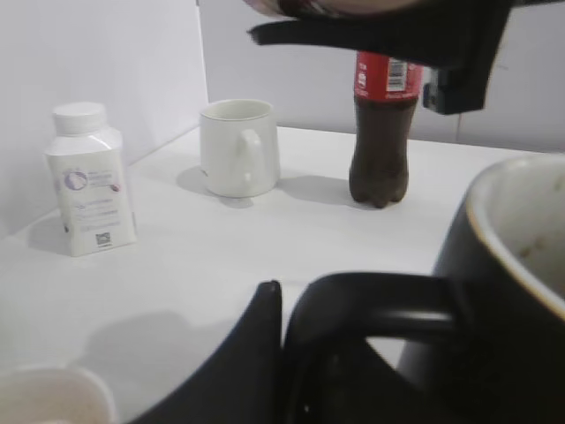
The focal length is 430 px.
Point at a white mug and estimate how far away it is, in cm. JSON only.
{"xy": [239, 146], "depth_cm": 44.8}
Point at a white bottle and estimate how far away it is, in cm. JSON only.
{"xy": [89, 181], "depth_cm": 36.1}
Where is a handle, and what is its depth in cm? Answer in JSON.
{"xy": [371, 296], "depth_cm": 7.5}
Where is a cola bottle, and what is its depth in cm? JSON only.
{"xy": [381, 132], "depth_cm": 42.5}
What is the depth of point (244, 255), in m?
0.38
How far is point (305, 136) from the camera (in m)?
0.66
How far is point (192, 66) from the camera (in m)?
0.70
